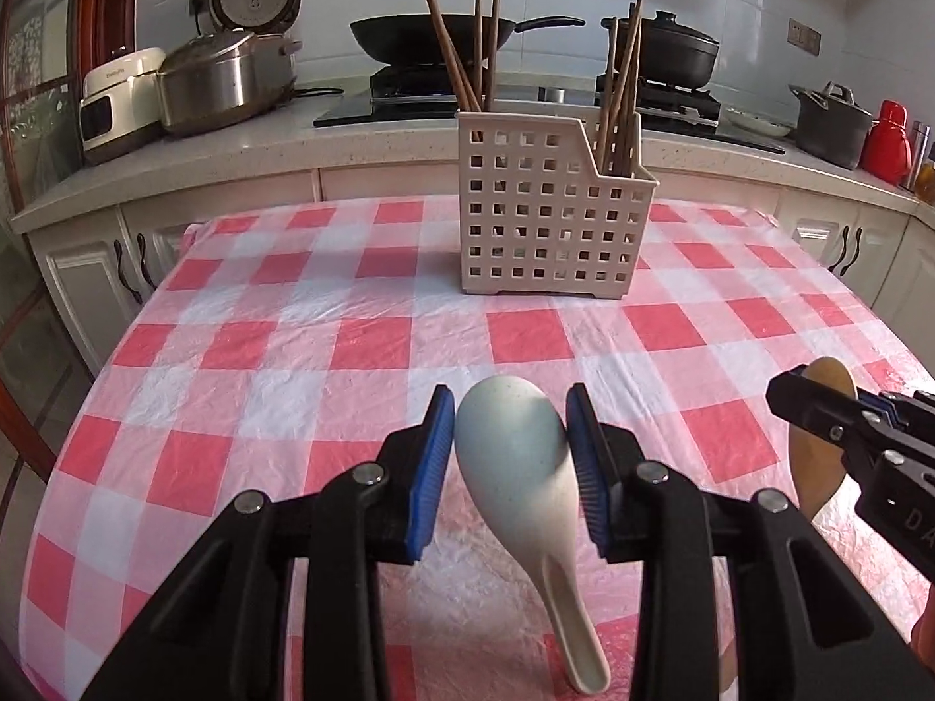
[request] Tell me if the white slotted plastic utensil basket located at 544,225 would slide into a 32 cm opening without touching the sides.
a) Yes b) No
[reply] a
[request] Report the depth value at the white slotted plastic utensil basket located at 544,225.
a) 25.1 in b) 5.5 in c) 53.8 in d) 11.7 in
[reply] d
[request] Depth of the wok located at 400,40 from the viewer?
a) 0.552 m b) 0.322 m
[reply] a
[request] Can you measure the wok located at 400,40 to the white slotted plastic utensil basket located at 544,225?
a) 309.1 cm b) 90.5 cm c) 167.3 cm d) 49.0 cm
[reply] d
